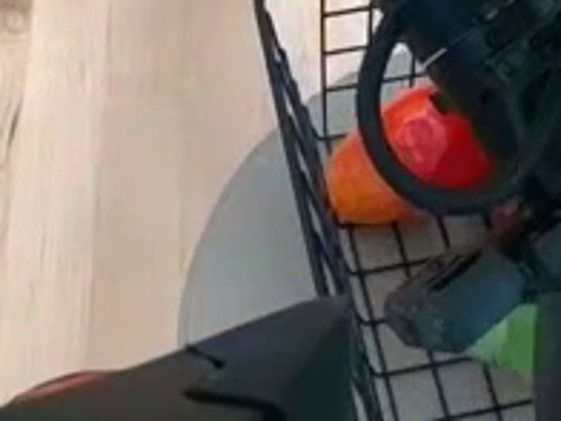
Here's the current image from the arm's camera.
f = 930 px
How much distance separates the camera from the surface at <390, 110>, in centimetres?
45.3 cm
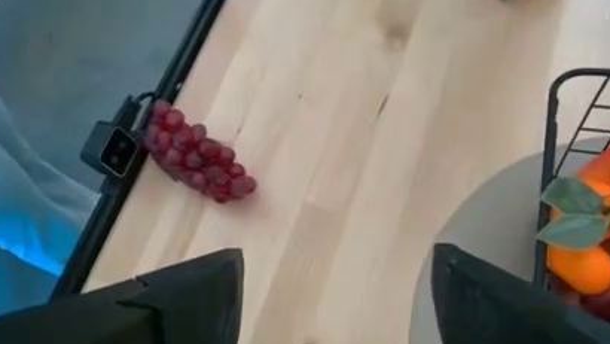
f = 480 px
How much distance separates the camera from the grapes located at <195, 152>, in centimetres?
47.9 cm
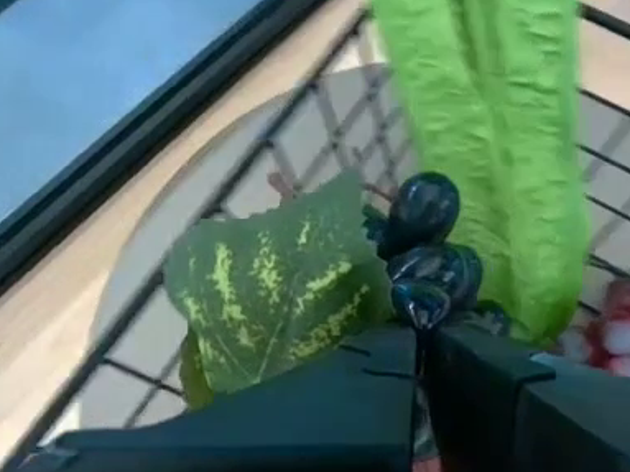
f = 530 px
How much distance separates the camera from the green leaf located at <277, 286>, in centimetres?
9.1 cm
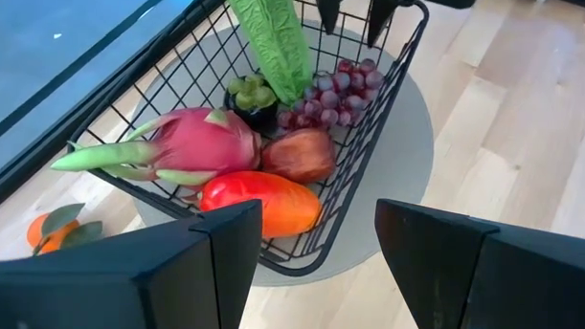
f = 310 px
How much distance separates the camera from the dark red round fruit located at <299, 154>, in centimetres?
28.7 cm
